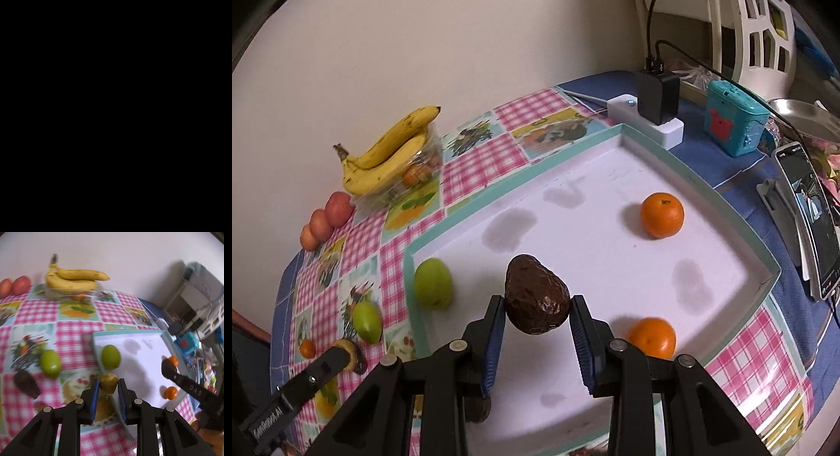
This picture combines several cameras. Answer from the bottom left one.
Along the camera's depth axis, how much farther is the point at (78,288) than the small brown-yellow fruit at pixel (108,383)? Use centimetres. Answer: 14.9cm
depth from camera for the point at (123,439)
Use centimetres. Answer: 14.0cm
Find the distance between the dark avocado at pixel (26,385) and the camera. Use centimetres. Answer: 11.4cm
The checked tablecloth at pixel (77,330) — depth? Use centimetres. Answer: 24.2cm
